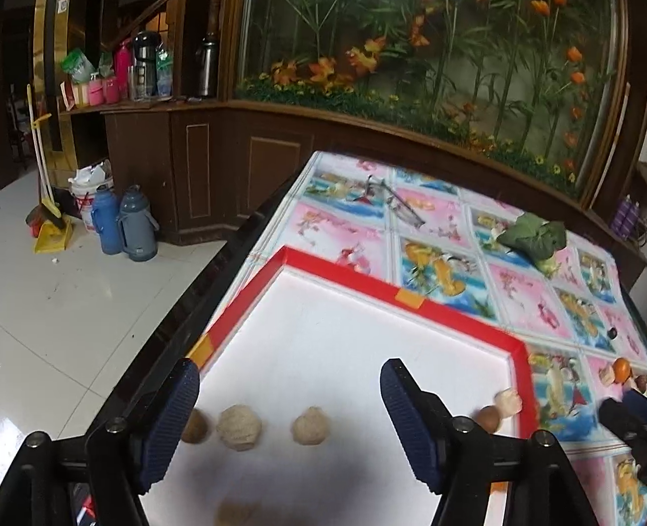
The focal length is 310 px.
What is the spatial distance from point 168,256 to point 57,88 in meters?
1.193

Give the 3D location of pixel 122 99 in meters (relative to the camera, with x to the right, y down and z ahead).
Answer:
(-0.947, -0.824, 1.113)

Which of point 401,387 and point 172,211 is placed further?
point 172,211

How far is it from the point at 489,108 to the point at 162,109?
1.344 metres

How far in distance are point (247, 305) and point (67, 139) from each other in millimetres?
1833

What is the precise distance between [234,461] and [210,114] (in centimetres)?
130.0

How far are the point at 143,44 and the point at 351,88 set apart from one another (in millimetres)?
1042

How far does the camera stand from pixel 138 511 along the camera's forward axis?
1.50 inches

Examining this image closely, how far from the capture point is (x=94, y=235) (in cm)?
137.5

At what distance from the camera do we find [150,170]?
1185 mm

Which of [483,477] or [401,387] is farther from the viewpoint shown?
[401,387]

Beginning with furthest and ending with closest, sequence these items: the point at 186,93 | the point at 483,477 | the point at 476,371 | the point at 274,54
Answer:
the point at 186,93 > the point at 274,54 > the point at 476,371 > the point at 483,477

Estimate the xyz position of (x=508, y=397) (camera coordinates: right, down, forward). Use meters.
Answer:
(0.157, 0.107, 0.204)

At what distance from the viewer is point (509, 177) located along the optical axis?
109.1cm

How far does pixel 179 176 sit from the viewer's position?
4.007 feet

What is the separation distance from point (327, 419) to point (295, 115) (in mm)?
1176

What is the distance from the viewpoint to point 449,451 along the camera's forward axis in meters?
0.065

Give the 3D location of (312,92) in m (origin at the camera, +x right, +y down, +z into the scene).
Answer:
(-0.030, -0.689, 1.111)

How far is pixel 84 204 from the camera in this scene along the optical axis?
1217mm

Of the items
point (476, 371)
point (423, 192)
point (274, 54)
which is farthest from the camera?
point (274, 54)

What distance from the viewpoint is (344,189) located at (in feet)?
1.554

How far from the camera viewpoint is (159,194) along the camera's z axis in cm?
125.3

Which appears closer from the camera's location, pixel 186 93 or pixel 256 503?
pixel 256 503
